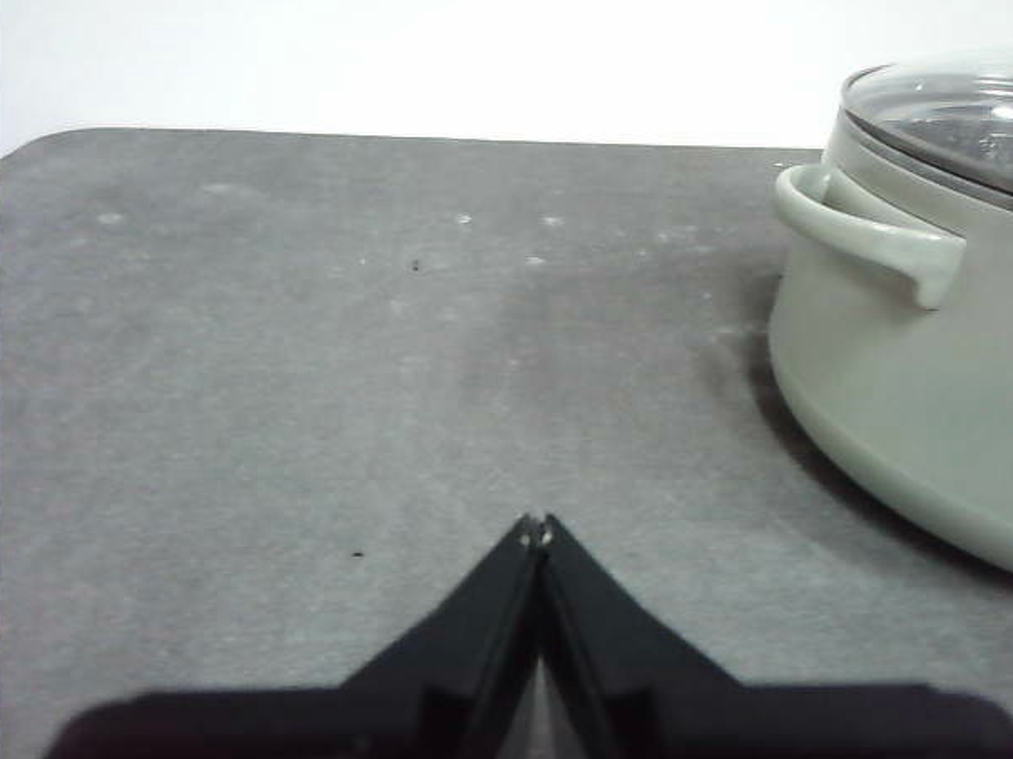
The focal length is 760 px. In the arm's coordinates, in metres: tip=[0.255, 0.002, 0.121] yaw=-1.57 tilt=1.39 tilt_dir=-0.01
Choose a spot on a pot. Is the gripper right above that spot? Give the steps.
Pot: at (916, 315)
Going straight down, the gripper lands: below the picture
Error right in the picture ≈ 0.124 m
Error up in the picture ≈ 0.124 m
Picture right, in the arm's axes = (cos(yaw), sin(yaw)) = (cos(-1.57), sin(-1.57)) = (0.001, -1.000)
Picture up, in the arm's axes = (-sin(yaw), cos(yaw)) = (1.000, 0.001)
Move = error right * picture right + error up * picture up = 0.124 * (0.001, -1.000) + 0.124 * (1.000, 0.001) = (0.124, -0.124) m
New position = tip + move = (0.255, 0.002) + (0.124, -0.124) = (0.379, -0.122) m
Distance to move = sqrt(0.124^2 + (-0.124)^2) = 0.175 m
Lined up (within 0.02 m)? 0.175 >= 0.02, so no
